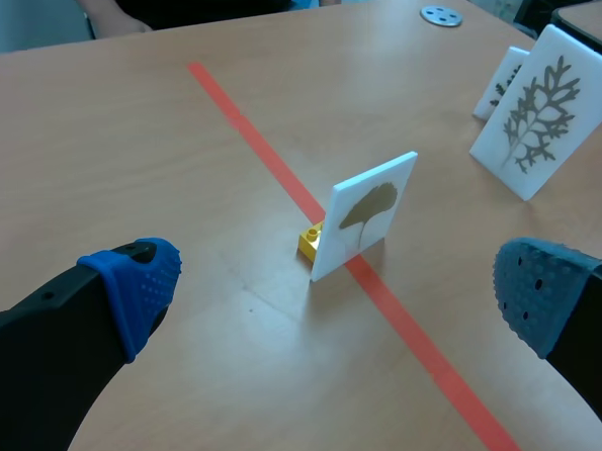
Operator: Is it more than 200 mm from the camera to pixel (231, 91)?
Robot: yes
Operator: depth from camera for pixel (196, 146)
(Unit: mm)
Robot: 424 mm
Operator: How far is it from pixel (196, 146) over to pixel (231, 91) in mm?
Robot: 110 mm
